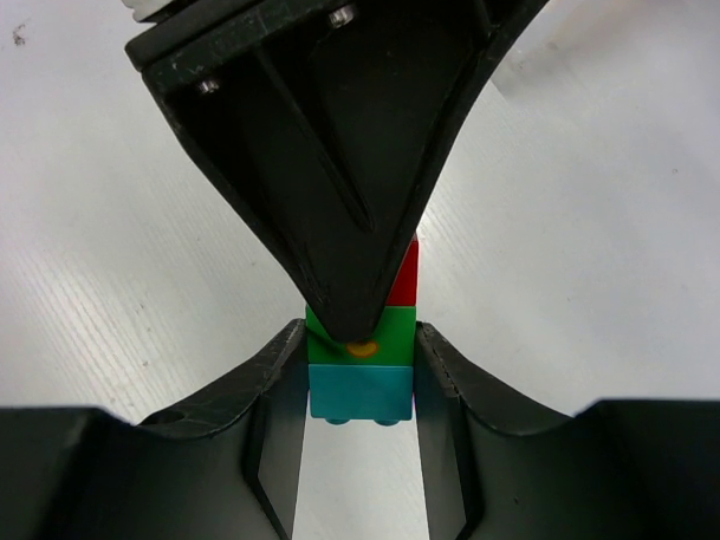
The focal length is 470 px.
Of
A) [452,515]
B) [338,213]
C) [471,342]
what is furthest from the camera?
[471,342]

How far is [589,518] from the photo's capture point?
1.48 inches

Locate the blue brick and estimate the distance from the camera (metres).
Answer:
(361, 401), 0.141 metres

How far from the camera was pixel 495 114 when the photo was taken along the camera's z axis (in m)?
0.330

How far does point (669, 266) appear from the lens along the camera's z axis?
0.313 m

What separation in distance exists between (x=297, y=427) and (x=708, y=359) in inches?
12.10

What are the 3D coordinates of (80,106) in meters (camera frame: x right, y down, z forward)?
(-0.190, -0.111, 0.313)

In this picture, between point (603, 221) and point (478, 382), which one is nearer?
point (478, 382)

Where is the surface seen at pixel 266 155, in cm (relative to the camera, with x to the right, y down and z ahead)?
(-2.1, -2.5, 10.2)

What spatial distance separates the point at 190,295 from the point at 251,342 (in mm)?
48

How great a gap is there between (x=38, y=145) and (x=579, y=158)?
37.0 centimetres

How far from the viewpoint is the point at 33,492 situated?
0.101ft

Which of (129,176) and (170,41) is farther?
(129,176)

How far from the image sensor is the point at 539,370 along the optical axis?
294mm

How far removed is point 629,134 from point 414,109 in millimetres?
306

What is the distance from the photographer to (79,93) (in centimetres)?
31.5

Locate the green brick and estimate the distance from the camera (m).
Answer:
(390,330), 0.134 m

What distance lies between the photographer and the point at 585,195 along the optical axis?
0.321 m

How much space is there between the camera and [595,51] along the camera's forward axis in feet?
1.133
